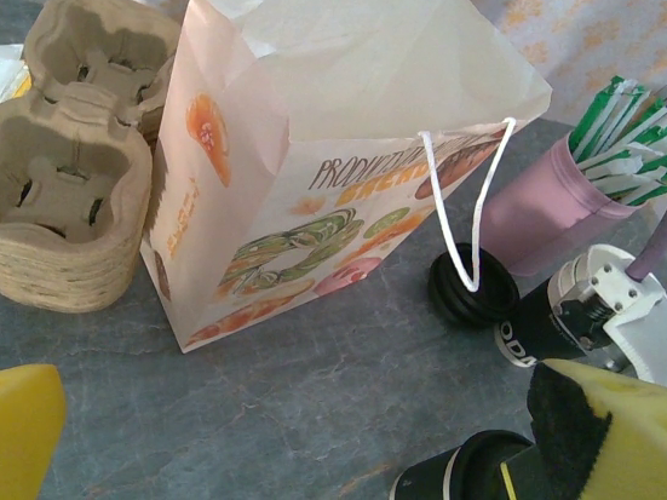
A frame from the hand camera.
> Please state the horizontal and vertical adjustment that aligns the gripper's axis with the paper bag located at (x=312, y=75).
Right: 1.4 cm / up: 0.7 cm
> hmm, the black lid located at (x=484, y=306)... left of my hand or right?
Right
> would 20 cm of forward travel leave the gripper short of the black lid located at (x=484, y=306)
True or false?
True
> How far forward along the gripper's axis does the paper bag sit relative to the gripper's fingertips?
About 29.8 cm
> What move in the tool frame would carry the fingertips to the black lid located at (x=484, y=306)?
Right: 19.6 cm / down: 22.8 cm / forward: 32.7 cm
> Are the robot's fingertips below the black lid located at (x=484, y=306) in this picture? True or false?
True
